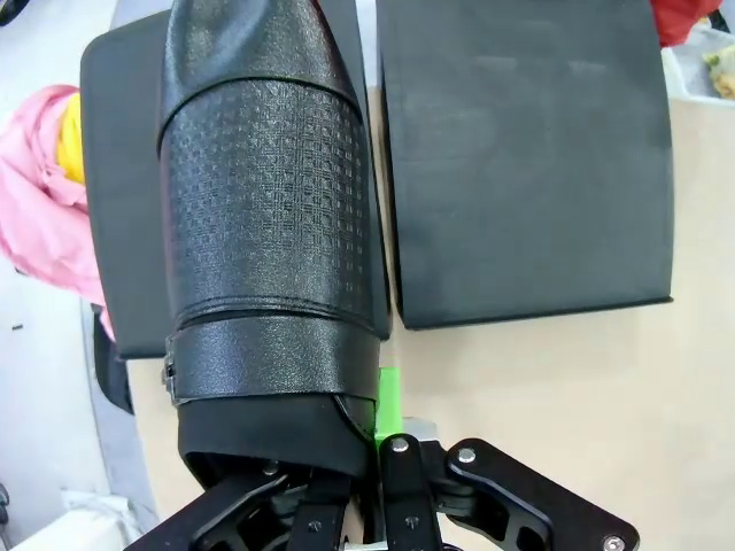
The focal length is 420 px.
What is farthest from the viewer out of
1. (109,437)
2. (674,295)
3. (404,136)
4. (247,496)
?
(109,437)

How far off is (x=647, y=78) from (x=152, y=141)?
35.7 cm

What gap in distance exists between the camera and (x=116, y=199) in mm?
261

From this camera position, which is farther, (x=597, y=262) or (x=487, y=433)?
(x=487, y=433)

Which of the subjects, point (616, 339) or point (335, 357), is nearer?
point (335, 357)

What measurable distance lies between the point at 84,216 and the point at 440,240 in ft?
1.997

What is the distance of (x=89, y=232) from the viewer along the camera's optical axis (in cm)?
58.5

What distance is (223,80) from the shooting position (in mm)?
104

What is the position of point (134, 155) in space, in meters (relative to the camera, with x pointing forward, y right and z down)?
(0.254, -0.166, -0.090)

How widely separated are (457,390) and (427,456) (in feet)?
0.782

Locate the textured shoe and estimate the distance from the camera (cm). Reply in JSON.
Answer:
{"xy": [269, 230], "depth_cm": 10.3}

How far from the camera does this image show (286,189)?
10.5 centimetres

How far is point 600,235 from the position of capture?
258 mm

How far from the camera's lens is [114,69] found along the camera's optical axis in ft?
0.778

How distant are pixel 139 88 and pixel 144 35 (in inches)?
1.69

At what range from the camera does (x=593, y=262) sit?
0.262 meters

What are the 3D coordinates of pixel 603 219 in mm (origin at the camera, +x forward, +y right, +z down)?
(256, 162, -44)

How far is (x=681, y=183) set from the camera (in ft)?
1.063
